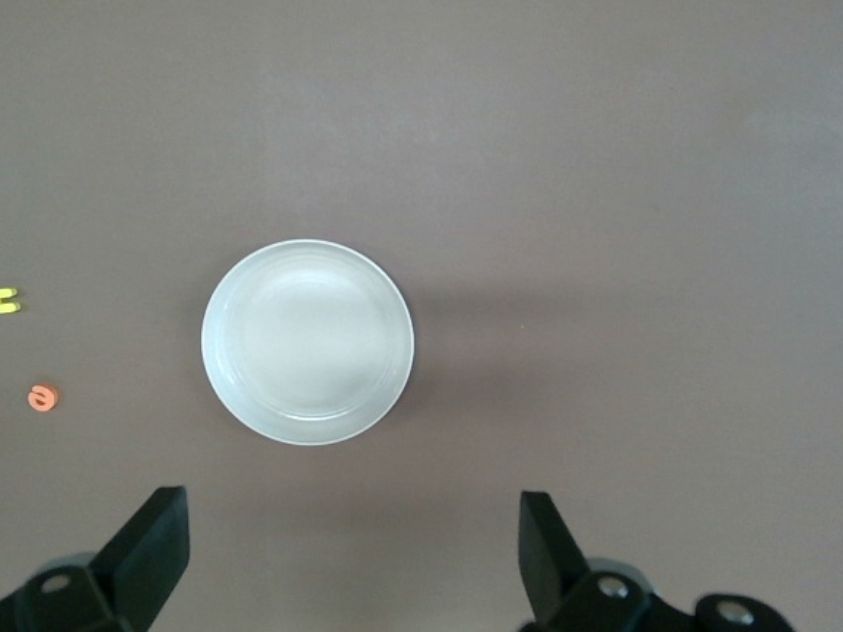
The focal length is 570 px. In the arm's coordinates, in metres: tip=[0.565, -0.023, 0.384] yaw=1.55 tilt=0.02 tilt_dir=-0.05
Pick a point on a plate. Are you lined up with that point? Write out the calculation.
Plate: pixel (307, 332)
Where the gripper would land: (381, 305)
Error right in the picture ≈ -0.071 m
Error up in the picture ≈ -0.025 m
Picture right, in the arm's axes = (cos(yaw), sin(yaw)) = (cos(1.55), sin(1.55)) = (0.021, 1.000)
Picture up, in the arm's axes = (-sin(yaw), cos(yaw)) = (-1.000, 0.021)
Move = error right · picture right + error up · picture up = -0.071 · (0.021, 1.000) + (-0.025) · (-1.000, 0.021) = (0.024, -0.072) m
Target = tip + move = (0.565, -0.023) + (0.024, -0.072) = (0.589, -0.095) m
Distance to move = √(0.024² + (-0.072)²) = 0.076 m
Lined up (within 0.02 m)? 0.076 ≥ 0.02, so no
